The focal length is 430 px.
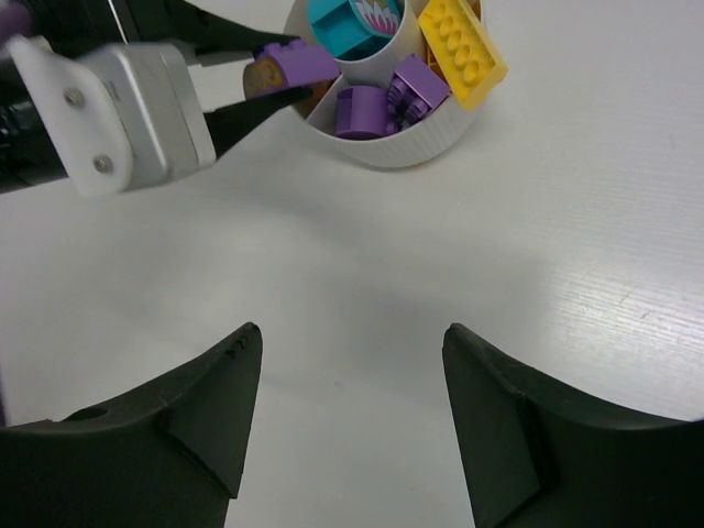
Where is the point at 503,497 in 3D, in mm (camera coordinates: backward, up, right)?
(-90, -49, 31)

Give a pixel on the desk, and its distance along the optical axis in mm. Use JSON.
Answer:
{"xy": [550, 242], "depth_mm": 333}

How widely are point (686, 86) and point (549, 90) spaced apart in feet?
0.297

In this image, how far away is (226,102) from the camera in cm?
45.6

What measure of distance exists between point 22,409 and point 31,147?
0.510 m

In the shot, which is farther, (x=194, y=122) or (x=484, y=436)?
(x=194, y=122)

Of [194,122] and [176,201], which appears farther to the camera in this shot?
[176,201]

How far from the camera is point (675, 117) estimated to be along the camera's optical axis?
30.7cm

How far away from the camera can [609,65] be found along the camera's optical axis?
1.066 ft

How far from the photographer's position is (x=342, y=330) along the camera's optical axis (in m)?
0.391

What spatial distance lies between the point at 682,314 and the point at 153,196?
50.6 centimetres

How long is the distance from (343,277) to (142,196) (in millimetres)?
268

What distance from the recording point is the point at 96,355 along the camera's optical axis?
0.503 metres

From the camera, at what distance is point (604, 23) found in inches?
12.92

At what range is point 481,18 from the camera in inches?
10.55

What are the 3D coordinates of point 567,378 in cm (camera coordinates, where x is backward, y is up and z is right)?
(-32.3, -8.4, 15.7)

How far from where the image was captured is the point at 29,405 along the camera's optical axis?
540mm

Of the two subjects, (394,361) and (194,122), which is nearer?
(194,122)
